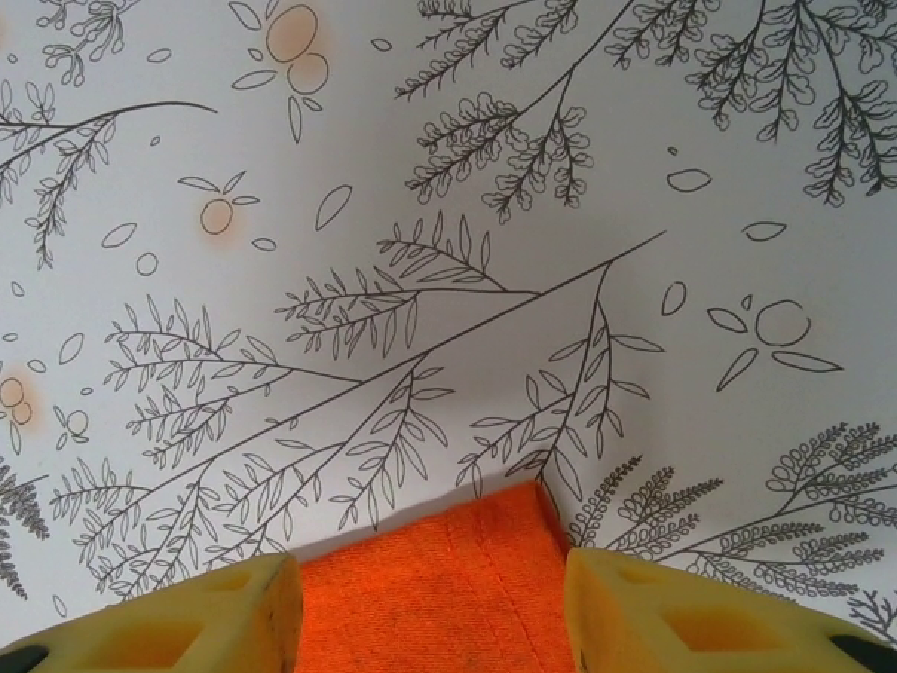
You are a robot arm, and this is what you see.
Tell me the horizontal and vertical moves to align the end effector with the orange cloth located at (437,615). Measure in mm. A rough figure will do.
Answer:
right: 1, down: 25
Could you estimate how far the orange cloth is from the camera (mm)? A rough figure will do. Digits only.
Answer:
116
